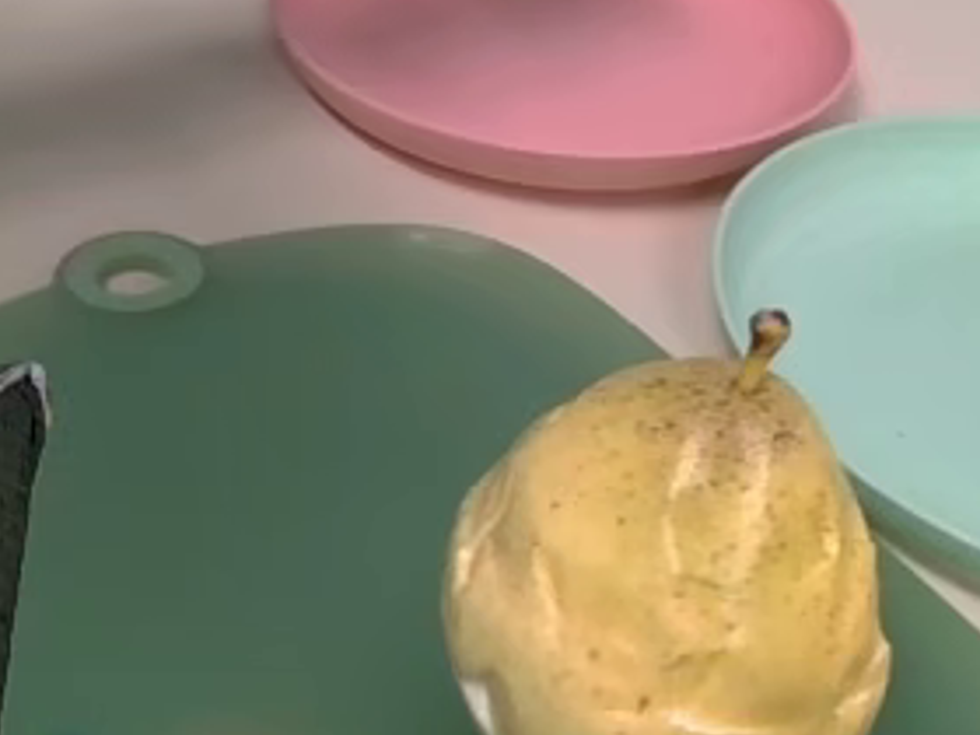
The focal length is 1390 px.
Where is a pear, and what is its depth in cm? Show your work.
Position in the image: (670, 652)
Opposite edges: (464, 688), (865, 532)
Size in pixels = √((865 − 464)² + (688 − 532)²) = 430 px
Physical size ≈ 6.7 cm
Depth = focal length × physical size / size in pixels = 1390 × 6.7 / 430 = 21.7 cm
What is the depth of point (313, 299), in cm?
35.4
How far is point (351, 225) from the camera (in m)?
0.382
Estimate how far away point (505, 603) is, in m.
0.214
